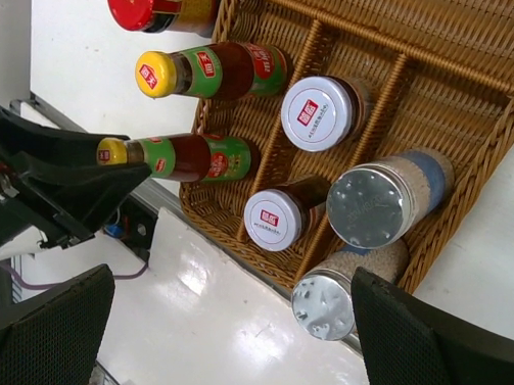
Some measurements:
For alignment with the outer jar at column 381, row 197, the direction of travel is right.
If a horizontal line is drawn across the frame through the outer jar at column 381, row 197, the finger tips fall below it.
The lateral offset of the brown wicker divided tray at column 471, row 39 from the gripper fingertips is 19.3 centimeters to the right.
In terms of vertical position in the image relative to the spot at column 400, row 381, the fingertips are further up.
